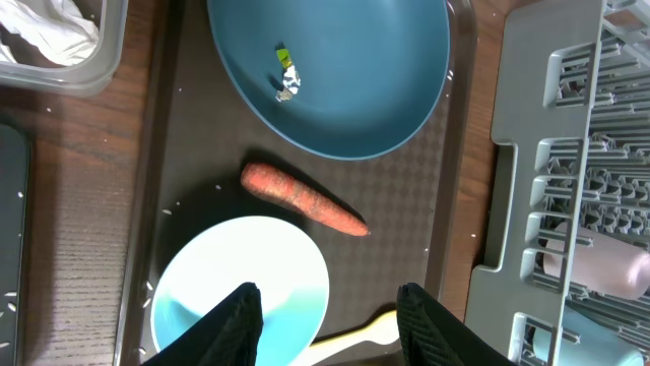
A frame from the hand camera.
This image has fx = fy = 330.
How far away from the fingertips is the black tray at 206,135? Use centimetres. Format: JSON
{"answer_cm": 18.7}
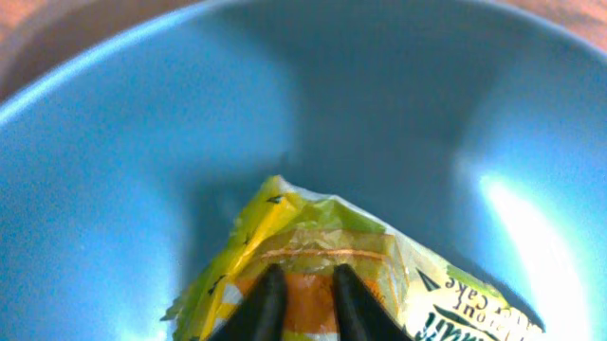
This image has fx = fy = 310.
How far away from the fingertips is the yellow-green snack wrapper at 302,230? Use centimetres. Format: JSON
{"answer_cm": 1.9}
